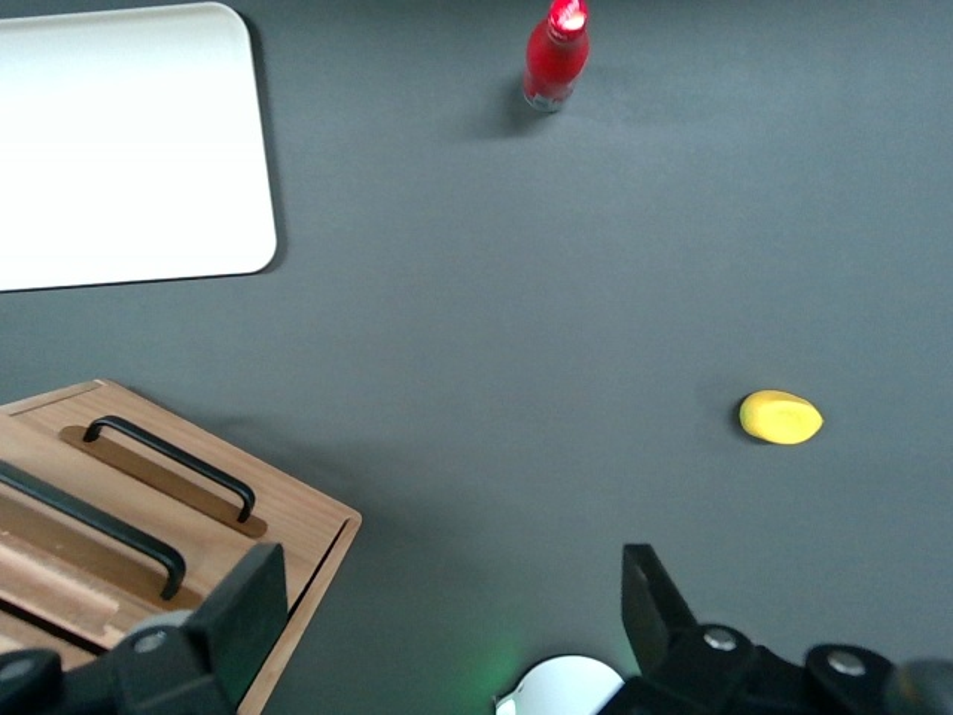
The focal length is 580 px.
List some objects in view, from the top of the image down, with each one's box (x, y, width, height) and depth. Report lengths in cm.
1. red bottle: [523, 0, 67, 112], 44.3 cm
2. white tray: [0, 3, 275, 287], 60.3 cm
3. wooden drawer box: [0, 380, 360, 335], 36.3 cm
4. yellow lemon: [739, 390, 84, 55], 60.9 cm

